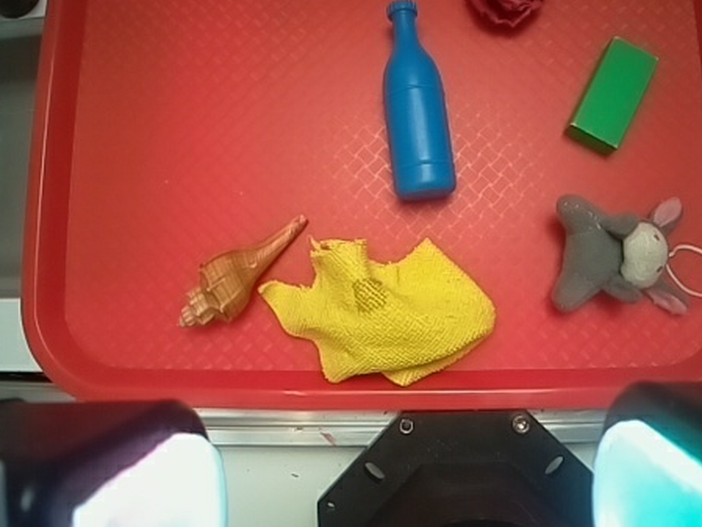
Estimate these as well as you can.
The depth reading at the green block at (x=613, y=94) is 28.5 centimetres.
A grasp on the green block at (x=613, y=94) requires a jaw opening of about 3.1 centimetres.
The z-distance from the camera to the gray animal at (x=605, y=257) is 26.3 centimetres.
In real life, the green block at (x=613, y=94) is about 6.5 centimetres long.
